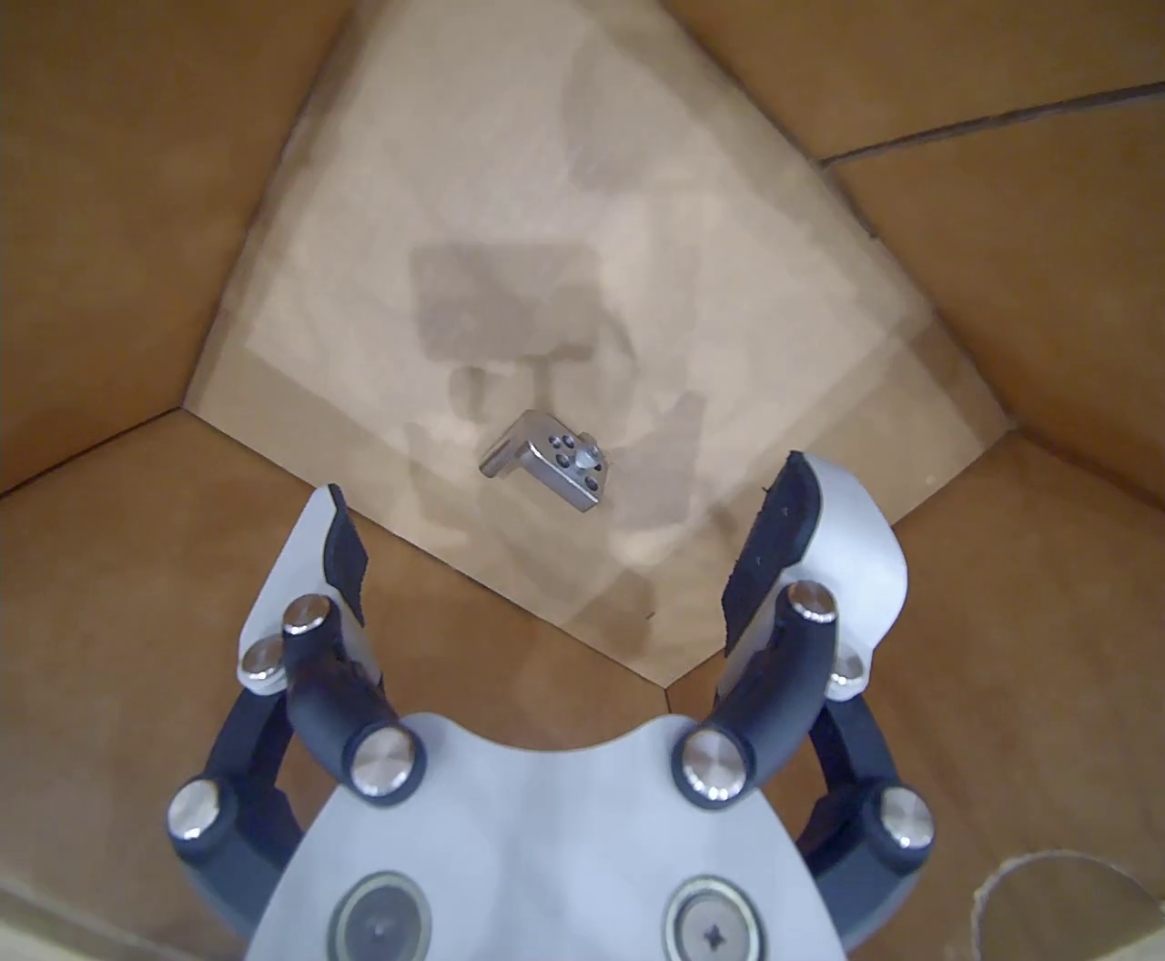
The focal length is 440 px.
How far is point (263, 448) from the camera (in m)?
0.186
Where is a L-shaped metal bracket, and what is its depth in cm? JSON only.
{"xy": [548, 460], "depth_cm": 16.4}
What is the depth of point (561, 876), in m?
0.050
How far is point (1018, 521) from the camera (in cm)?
15.8
